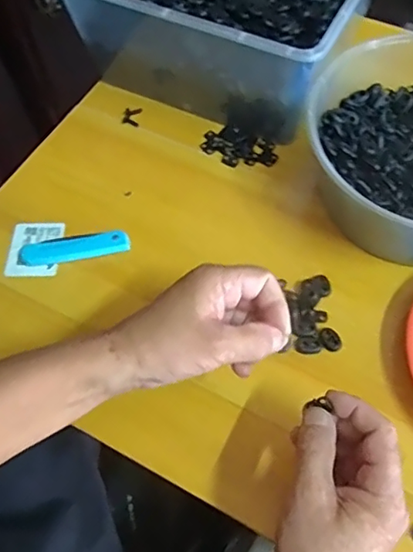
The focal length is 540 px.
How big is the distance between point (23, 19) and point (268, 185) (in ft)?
1.220

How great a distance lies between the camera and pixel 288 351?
468 mm

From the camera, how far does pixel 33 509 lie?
0.525 m

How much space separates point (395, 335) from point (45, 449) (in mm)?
350

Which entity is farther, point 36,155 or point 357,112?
point 36,155

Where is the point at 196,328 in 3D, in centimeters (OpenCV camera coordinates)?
(-0.6, 3.3, 35.4)

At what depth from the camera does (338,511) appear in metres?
0.334

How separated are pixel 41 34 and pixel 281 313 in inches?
20.39

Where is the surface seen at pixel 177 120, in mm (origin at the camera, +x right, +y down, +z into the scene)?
(-32, -175, 603)

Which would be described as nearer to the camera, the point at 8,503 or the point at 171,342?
the point at 171,342

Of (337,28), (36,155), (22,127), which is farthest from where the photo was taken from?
(22,127)

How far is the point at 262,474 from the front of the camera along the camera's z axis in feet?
1.388

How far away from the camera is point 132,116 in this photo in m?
0.605

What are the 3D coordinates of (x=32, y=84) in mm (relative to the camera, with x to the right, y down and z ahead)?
(-237, -260, 732)

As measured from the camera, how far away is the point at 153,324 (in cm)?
36.4

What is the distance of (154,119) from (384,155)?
0.260m

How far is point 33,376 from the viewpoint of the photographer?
36.1 centimetres

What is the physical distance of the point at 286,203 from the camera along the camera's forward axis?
561 mm

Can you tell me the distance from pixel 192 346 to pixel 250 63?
0.311 meters

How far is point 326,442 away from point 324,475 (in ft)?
0.069

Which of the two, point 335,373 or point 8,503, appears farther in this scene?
point 8,503

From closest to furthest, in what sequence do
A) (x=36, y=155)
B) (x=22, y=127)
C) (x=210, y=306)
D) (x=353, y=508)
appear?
(x=353, y=508) < (x=210, y=306) < (x=36, y=155) < (x=22, y=127)

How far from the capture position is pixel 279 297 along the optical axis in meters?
0.390
